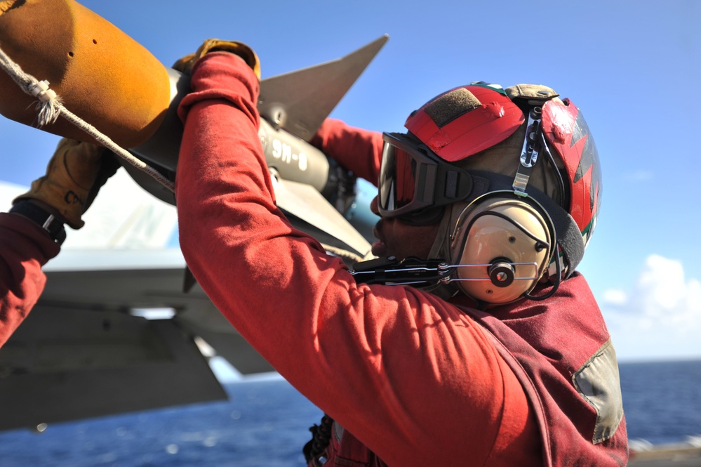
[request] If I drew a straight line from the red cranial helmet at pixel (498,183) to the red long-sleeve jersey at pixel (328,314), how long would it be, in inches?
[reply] Close to 10.6 inches.
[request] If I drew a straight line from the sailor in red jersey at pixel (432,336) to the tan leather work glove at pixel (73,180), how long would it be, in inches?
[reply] Close to 24.6 inches.
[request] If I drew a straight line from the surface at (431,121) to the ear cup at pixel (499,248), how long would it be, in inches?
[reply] Close to 7.6 inches.
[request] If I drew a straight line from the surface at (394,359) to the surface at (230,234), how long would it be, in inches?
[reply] Close to 7.9 inches.
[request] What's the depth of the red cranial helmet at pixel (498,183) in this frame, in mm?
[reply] Maybe 920 millimetres.
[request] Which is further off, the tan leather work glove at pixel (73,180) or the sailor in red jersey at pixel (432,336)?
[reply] That would be the tan leather work glove.
